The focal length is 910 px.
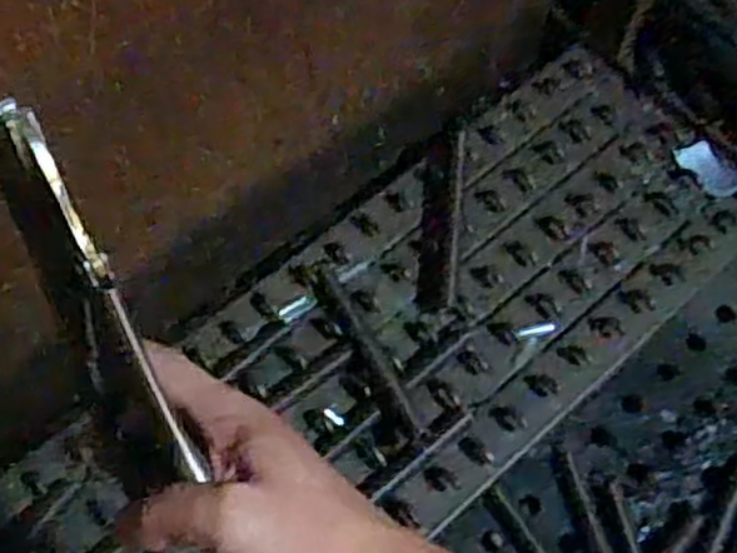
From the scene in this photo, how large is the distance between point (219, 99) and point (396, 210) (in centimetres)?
20.9

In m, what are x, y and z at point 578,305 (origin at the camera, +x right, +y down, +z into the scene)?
(0.202, 0.028, 0.884)

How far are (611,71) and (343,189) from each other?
0.33 meters

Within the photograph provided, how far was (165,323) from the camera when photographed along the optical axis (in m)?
0.85

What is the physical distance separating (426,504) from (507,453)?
87 mm

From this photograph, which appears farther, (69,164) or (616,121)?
(616,121)

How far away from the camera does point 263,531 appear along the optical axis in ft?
1.09

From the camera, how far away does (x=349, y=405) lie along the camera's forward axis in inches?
32.38

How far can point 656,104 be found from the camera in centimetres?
99.3

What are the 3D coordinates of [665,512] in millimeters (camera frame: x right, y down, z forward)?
(281, 224, 875)

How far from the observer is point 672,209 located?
0.94 metres

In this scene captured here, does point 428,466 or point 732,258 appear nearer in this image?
point 428,466

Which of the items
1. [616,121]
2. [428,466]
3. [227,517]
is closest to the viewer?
[227,517]

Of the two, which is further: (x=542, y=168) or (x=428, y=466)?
(x=542, y=168)

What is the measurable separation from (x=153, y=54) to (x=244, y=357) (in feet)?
0.96

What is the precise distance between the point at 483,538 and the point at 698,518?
0.683ft

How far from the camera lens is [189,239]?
855mm

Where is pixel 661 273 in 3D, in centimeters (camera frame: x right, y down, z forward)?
(29.0, -0.3, 91.6)

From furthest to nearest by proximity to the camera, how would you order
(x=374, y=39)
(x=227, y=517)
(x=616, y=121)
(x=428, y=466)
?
(x=616, y=121) > (x=374, y=39) > (x=428, y=466) > (x=227, y=517)

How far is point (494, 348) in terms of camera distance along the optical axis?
852 mm

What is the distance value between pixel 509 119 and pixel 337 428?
0.38m

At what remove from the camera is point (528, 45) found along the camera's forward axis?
3.255 ft

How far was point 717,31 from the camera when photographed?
95.4 cm
